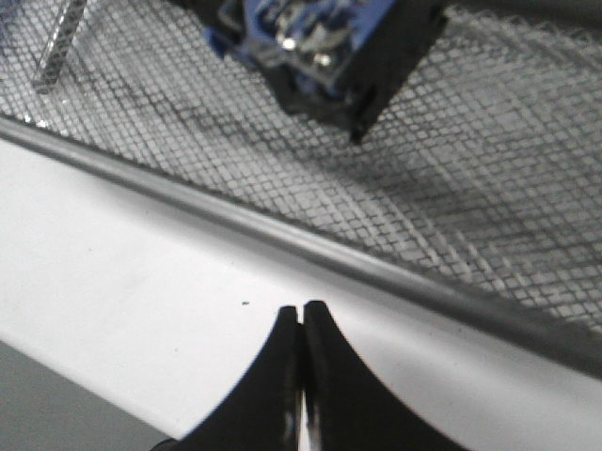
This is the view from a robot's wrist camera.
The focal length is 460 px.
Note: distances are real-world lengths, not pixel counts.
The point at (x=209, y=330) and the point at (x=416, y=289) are 12.9 cm apart.
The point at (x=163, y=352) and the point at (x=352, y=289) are 8.3 cm apart.
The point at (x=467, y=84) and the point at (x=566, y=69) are 3.7 cm apart.
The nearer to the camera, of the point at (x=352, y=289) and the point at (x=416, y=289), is the point at (x=416, y=289).
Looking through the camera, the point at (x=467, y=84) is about 19.0 cm away.
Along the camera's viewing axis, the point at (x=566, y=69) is 18.3 cm out.
